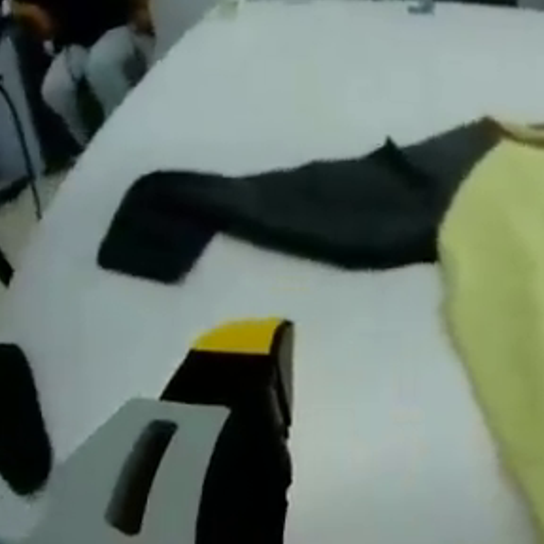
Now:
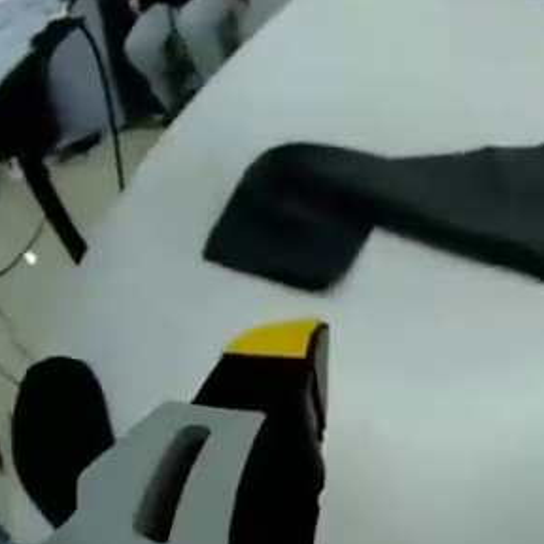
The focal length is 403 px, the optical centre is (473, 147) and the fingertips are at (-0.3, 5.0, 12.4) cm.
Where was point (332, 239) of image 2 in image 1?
[184, 244]
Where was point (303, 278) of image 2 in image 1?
[161, 275]
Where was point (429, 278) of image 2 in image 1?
[256, 271]
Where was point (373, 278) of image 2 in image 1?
[213, 273]
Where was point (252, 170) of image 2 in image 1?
[129, 194]
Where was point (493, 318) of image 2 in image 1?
[301, 300]
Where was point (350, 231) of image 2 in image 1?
[197, 237]
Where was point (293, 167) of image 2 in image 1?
[161, 189]
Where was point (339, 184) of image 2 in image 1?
[192, 200]
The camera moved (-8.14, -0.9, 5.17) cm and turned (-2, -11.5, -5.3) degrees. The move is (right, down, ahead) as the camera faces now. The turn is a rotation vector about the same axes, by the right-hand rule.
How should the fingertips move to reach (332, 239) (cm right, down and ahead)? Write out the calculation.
Same point in image 1: (184, 244)
Lens distortion: too large to triangulate
Depth ≈ 21.7 cm
Right of the camera ≈ -8.0 cm
Down from the camera ≈ 5.2 cm
From the fingertips = (right, down, depth) − fingertips = (-8.0, 5.2, 21.7) − (-0.3, 5.0, 12.4) = (-7.7, 0.2, 9.3) cm
Would closing now pinch that exact spot? no
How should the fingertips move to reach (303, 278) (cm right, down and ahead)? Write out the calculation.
Same point in image 1: (161, 275)
Lens distortion: too large to triangulate
Depth ≈ 19.5 cm
Right of the camera ≈ -9.2 cm
Down from the camera ≈ 7.0 cm
From the fingertips = (right, down, depth) − fingertips = (-9.2, 7.0, 19.5) − (-0.3, 5.0, 12.4) = (-8.9, 2.0, 7.1) cm
Would closing now pinch that exact spot? no
